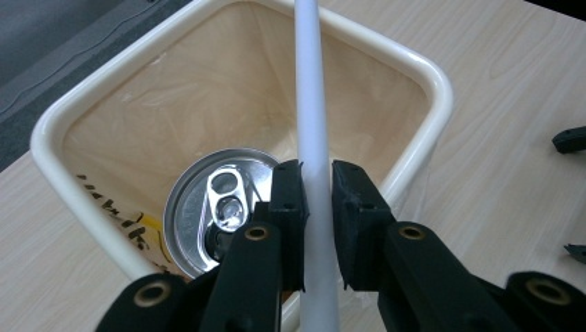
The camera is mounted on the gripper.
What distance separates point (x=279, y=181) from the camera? 9.1cm
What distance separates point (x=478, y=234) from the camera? 24.8cm
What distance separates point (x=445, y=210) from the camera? 25.9cm
